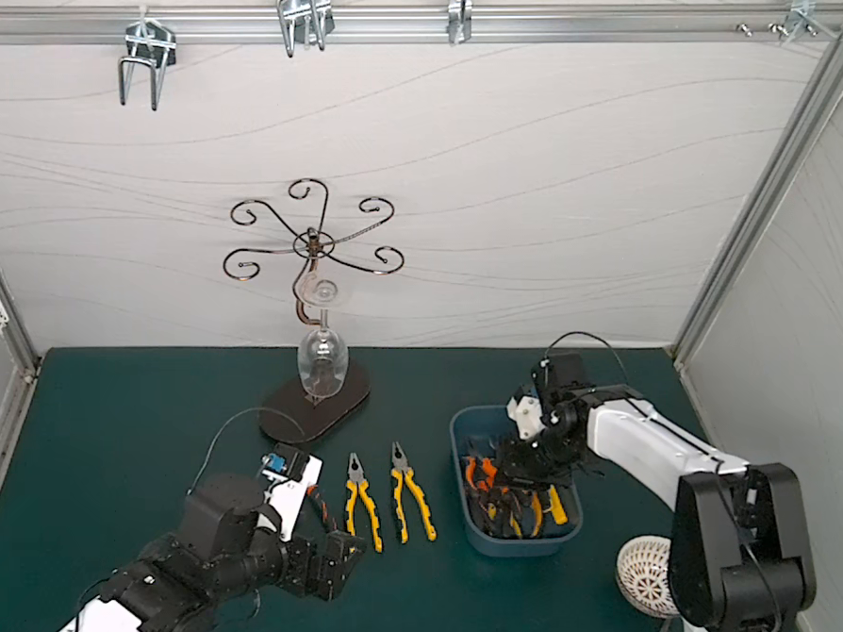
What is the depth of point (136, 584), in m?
0.583
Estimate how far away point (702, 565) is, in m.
0.549
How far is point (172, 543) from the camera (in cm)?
61.7
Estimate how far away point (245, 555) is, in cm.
63.5
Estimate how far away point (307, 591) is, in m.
0.704
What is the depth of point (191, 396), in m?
1.168
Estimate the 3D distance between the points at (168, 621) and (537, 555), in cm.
59.9
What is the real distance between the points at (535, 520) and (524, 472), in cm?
13.0
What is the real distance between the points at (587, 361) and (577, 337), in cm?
3.3
